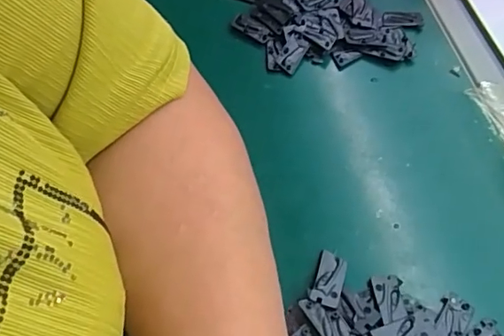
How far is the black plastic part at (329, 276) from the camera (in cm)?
29.2
